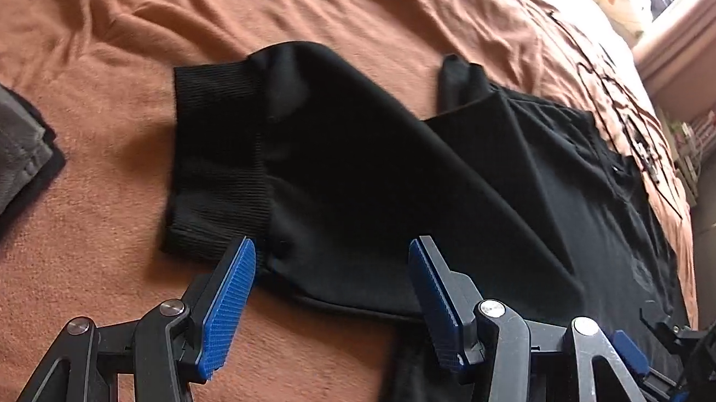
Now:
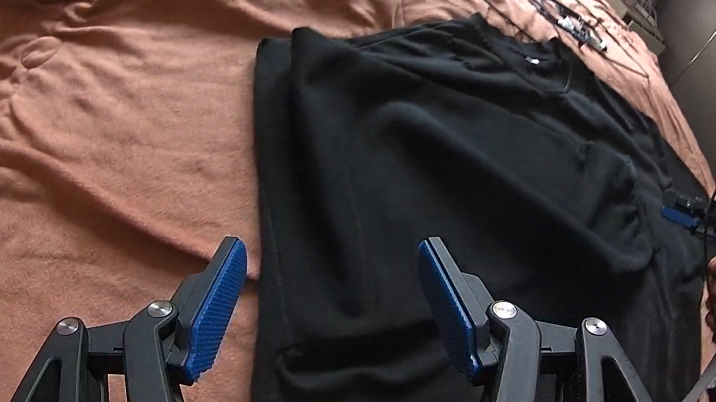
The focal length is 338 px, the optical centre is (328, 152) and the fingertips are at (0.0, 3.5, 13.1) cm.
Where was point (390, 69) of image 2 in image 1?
[528, 126]
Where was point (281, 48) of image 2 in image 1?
[465, 70]
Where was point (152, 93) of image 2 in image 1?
[351, 48]
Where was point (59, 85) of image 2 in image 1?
out of view
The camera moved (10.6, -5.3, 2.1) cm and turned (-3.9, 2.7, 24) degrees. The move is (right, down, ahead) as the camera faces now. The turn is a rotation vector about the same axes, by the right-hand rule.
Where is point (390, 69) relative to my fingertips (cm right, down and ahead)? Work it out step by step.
Match in image 1: (528, 126)
Lens distortion: too large to triangulate
Estimated depth ≈ 27.5 cm
Right of the camera ≈ 5.2 cm
Down from the camera ≈ -7.1 cm
Offset = (right, down, depth) - fingertips = (5.2, -7.1, 27.5) - (0.0, 3.5, 13.1) = (5.2, -10.6, 14.4) cm
Is that point where the fingertips would close? no
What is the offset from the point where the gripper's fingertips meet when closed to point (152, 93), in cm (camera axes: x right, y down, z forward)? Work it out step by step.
Match in image 1: (351, 48)
Lens distortion: too large to triangulate
Estimated depth ≈ 23.8 cm
Right of the camera ≈ -13.9 cm
Down from the camera ≈ -4.7 cm
Offset = (right, down, depth) - fingertips = (-13.9, -4.7, 23.8) - (0.0, 3.5, 13.1) = (-13.9, -8.2, 10.7) cm
Is that point where the fingertips would close? no
